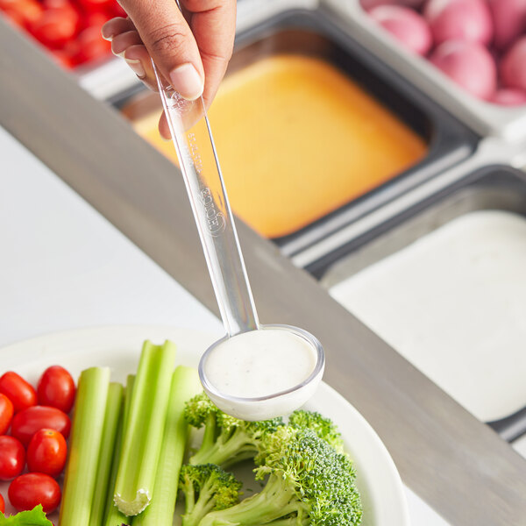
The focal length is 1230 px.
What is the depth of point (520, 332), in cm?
74.0
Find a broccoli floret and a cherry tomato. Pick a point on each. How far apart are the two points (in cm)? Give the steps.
Broccoli floret: at (225, 433), depth ≈ 54.1 cm
Cherry tomato: at (39, 422), depth ≈ 56.1 cm
Difference in the image plane ≈ 8.6 cm
Depth difference = 56.1 - 54.1 = 2.0 cm
Distance = sqrt(difference in the image plane^2 + depth difference^2) = sqrt(8.6^2 + 2.0^2) = 8.8 cm
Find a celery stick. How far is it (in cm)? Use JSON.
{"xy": [144, 429], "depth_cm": 54.9}
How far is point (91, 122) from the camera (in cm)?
71.5
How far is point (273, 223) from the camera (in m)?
0.833
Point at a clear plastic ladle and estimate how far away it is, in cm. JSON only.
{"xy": [227, 259], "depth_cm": 53.3}
